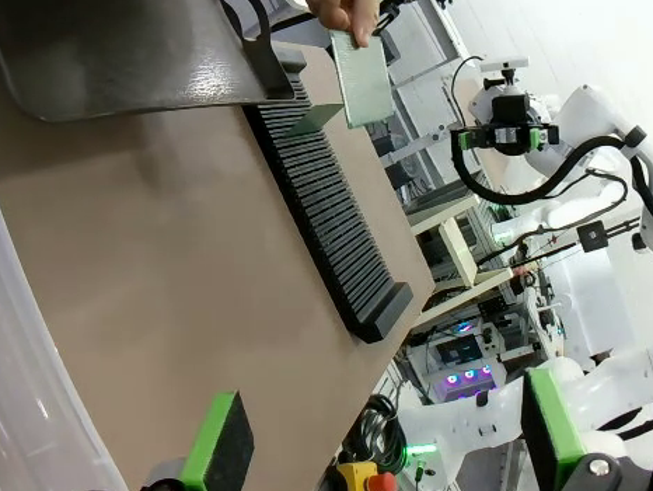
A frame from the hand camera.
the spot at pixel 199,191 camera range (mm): 583
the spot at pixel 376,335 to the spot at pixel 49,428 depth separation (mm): 457
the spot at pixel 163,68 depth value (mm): 500
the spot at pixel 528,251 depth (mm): 2578
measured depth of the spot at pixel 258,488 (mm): 489
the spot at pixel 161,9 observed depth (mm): 541
